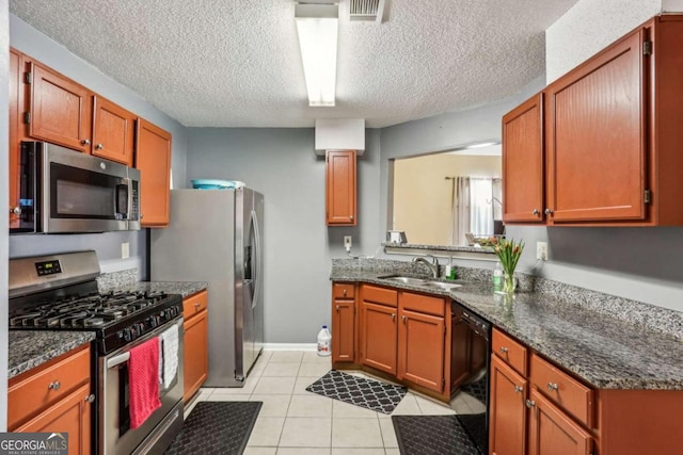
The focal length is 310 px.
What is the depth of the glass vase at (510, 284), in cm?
212.1
